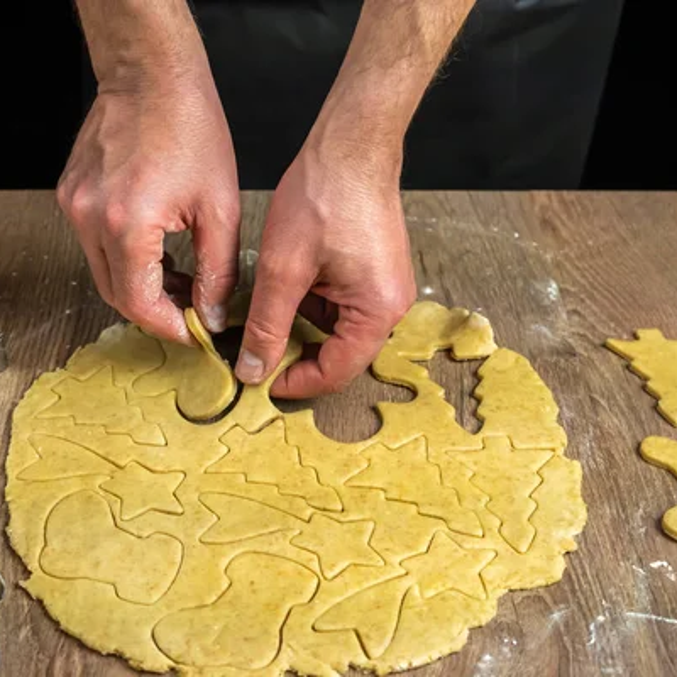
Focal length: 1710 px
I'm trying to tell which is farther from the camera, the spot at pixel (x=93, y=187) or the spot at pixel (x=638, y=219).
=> The spot at pixel (x=638, y=219)
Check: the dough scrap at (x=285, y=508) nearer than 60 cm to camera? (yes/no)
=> No
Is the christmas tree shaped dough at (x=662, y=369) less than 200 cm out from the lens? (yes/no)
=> Yes
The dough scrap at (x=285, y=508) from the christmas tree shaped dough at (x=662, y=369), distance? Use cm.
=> Around 26.9 cm
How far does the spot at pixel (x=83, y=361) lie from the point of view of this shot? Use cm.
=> Around 108.5 cm
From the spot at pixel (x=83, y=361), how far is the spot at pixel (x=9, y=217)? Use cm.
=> Around 18.1 cm
